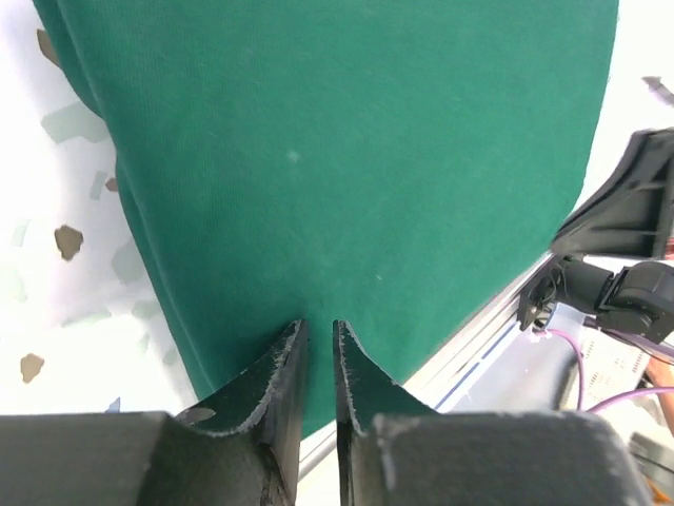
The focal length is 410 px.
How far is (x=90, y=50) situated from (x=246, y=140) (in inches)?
1.86

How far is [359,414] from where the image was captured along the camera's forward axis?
7.0cm

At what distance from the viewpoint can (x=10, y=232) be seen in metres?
0.130

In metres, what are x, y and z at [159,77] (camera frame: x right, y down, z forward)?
(-0.051, -0.050, 0.113)

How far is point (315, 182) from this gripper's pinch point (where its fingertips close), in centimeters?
5.3

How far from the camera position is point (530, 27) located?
8.75 inches

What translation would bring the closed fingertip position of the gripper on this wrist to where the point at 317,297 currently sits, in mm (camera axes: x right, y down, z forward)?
(-2, -8, 16)

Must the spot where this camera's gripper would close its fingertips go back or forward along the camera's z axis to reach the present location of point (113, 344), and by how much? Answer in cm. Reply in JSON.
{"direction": "forward", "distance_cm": 1.9}

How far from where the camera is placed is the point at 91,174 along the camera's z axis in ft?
0.463

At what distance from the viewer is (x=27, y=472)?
3.1 cm

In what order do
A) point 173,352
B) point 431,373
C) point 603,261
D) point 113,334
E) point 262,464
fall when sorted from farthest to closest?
point 603,261 > point 431,373 > point 173,352 > point 113,334 > point 262,464

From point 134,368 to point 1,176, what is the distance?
0.091 metres

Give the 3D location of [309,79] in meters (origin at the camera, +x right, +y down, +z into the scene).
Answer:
(-0.012, -0.062, 0.144)

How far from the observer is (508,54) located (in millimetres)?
215

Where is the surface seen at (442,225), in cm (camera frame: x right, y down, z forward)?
(5.2, -1.6, 21.4)

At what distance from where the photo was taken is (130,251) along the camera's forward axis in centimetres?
15.9

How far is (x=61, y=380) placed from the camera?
0.516 feet

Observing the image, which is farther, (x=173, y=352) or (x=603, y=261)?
(x=603, y=261)

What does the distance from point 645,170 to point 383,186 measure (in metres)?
0.265

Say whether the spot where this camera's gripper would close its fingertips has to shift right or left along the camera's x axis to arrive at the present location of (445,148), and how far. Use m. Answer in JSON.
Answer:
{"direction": "right", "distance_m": 0.058}

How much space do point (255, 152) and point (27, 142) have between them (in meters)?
0.070

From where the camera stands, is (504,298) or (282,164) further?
(504,298)

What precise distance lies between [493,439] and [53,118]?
0.153 meters

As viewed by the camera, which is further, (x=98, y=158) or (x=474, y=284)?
(x=474, y=284)

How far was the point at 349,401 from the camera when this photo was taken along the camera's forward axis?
0.258 ft

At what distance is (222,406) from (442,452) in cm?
5.4

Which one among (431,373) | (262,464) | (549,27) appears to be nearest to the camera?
(262,464)
